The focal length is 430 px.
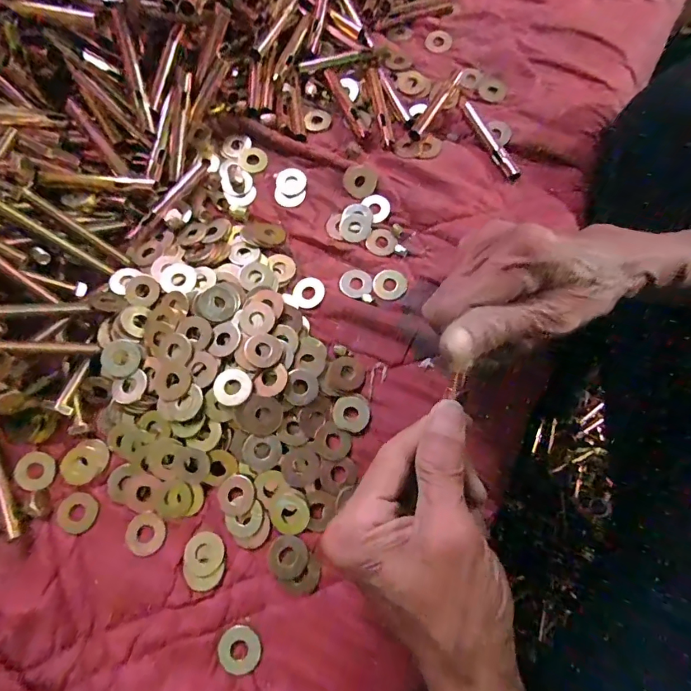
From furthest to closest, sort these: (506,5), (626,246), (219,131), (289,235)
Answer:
(506,5), (219,131), (289,235), (626,246)

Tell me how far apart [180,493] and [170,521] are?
0.059ft

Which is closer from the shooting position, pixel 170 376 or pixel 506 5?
pixel 170 376

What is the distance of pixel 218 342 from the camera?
0.294 m

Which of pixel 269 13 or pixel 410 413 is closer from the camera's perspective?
pixel 410 413

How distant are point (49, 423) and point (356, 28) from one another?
0.418m

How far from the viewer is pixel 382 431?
0.295 meters

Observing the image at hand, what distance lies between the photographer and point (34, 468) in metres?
0.286

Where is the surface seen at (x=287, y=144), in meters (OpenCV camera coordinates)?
(-0.049, -0.170, 0.366)

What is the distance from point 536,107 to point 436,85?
92 millimetres

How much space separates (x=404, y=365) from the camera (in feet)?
1.013

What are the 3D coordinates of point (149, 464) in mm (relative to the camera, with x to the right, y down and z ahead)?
(-127, 77, 282)

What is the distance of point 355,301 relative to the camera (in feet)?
1.064

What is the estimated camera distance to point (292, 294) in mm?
328

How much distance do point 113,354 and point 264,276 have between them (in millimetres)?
116

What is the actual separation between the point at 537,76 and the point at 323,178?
0.225m

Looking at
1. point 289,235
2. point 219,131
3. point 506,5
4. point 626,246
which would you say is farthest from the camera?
point 506,5

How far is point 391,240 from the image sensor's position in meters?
0.342

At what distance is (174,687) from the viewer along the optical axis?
245 millimetres

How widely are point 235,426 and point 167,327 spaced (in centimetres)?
8.4

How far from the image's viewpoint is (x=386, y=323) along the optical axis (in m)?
0.318

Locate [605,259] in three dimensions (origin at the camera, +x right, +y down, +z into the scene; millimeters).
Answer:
(145, -48, 242)

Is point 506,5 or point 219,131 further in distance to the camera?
point 506,5
